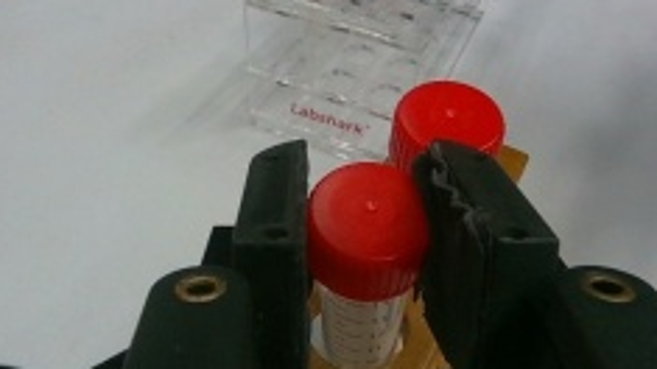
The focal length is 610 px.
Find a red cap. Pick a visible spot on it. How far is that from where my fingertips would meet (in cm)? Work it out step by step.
Where the fingertips would meet: at (362, 214), depth ≈ 11.4 cm
Red cap: at (364, 213), depth ≈ 8.7 cm
Ahead = object depth - fingertip depth = 8.7 - 11.4 = -2.7 cm
Right of the fingertips ≈ -0.2 cm
Down from the fingertips ≈ -0.2 cm
Total distance = √(ahead² + right² + down²) = √((-2.7)² + (-0.2)² + (-0.2)²) = 2.7 cm
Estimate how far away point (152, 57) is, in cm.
34.6
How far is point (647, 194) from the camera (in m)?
0.282
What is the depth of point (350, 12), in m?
0.254
